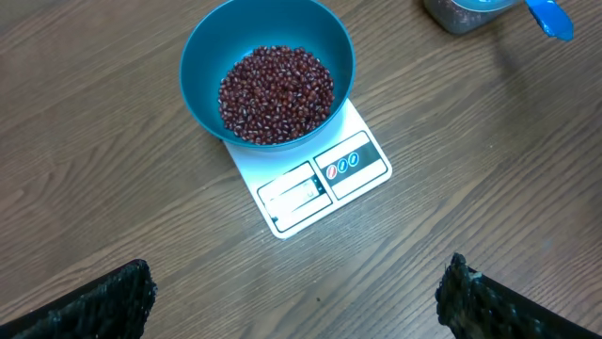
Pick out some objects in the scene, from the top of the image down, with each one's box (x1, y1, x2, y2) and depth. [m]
blue plastic bowl: [180, 0, 356, 151], 0.329 m
dark red bean: [218, 46, 334, 145], 0.327 m
white digital kitchen scale: [226, 100, 392, 239], 0.340 m

